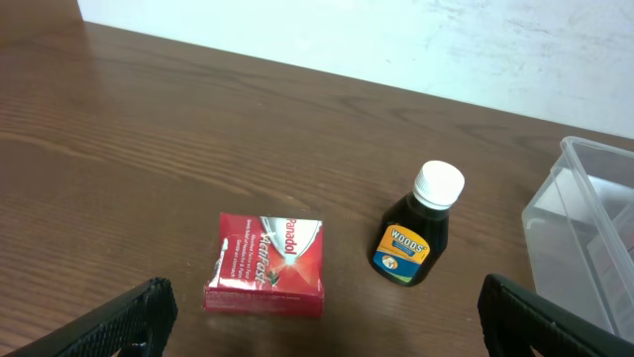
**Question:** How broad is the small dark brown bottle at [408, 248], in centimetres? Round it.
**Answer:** roughly 5 centimetres

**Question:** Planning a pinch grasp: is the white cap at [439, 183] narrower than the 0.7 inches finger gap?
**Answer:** No.

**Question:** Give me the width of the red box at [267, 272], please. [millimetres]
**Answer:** Maybe 76 millimetres.

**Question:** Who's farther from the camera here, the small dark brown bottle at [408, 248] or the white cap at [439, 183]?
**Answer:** The small dark brown bottle is further.

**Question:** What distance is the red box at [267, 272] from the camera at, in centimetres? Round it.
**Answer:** The red box at [267, 272] sits about 23 centimetres away.

